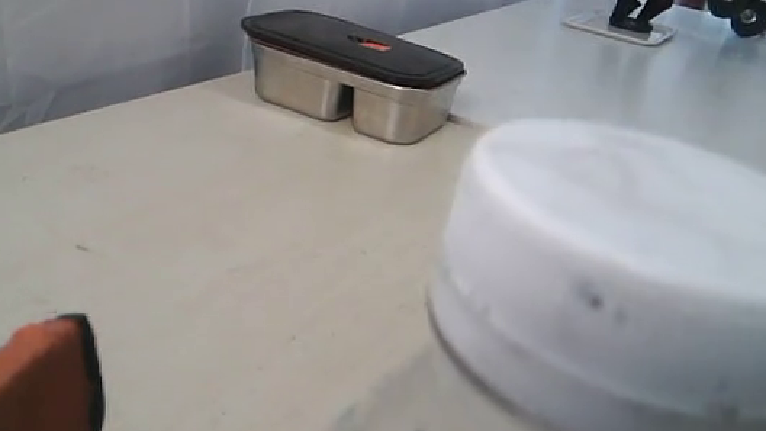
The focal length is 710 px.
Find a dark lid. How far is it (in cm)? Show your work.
Location: (344, 45)
Opposite edges: (253, 16), (451, 80)
Size in pixels = sqrt((451 - 253)**2 + (80 - 16)**2) = 208 px
Actual size ~ 22.6 cm
Depth = focal length * actual size / size in pixels = 710 * 22.6 / 208 = 77.1 cm
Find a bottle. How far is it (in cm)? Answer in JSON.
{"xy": [637, 299], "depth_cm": 6.4}
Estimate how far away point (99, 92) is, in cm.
72.5
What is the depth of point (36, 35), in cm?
64.4
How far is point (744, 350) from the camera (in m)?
0.063
